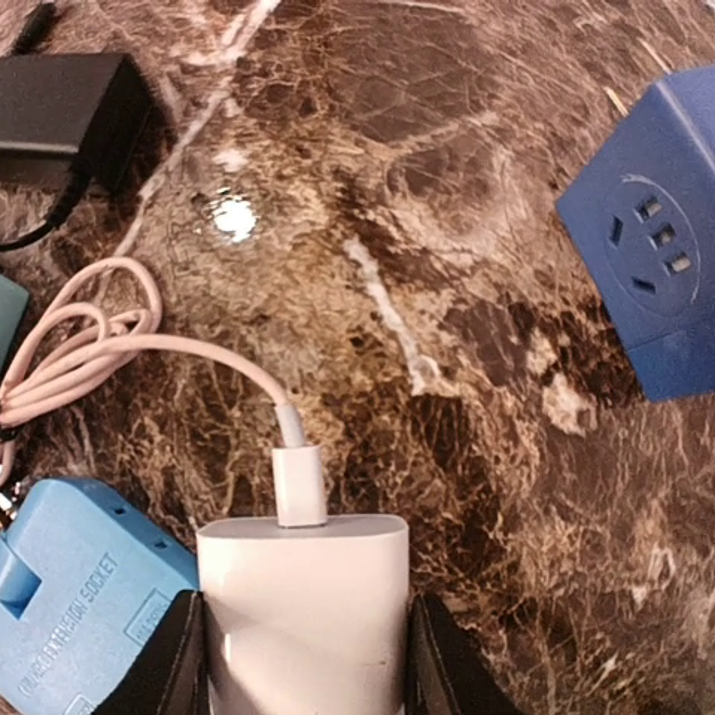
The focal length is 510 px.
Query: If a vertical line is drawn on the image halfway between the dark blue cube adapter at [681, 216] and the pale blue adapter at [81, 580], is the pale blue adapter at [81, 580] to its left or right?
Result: Left.
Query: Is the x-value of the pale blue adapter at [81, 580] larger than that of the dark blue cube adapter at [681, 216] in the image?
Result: No.
